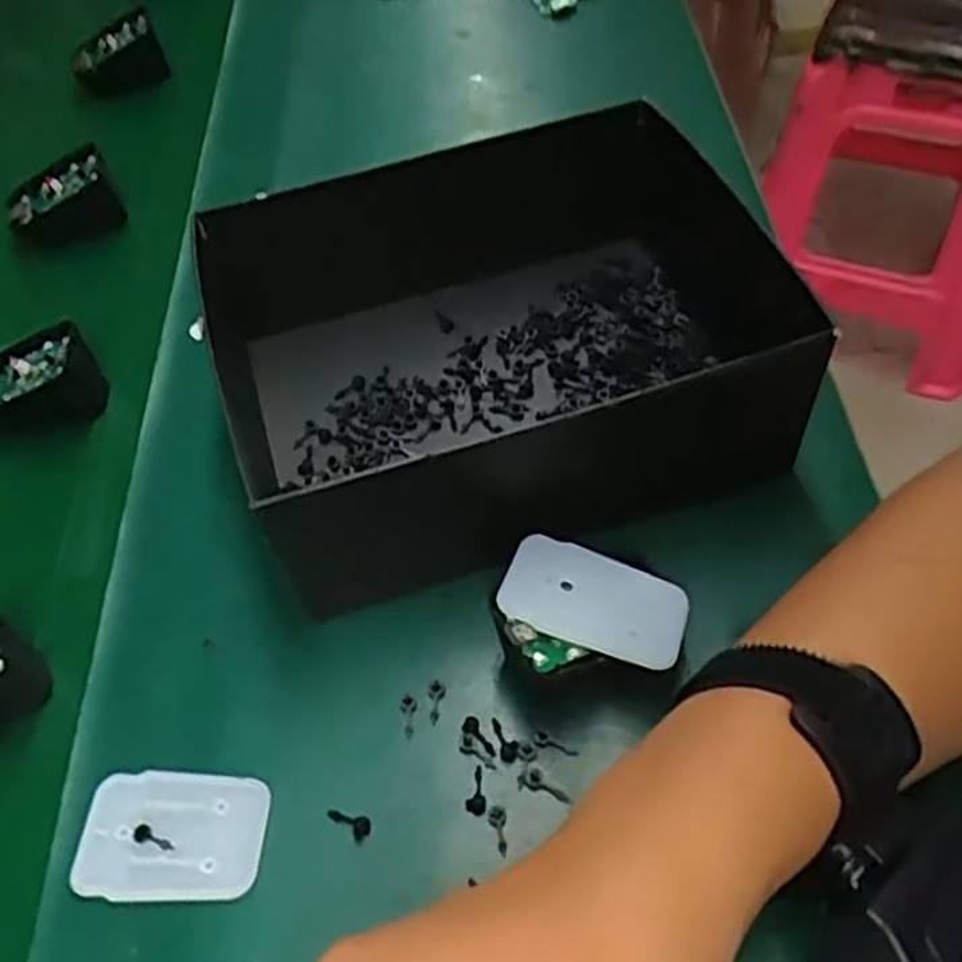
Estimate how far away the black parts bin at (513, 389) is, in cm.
41.9
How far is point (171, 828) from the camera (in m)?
0.328
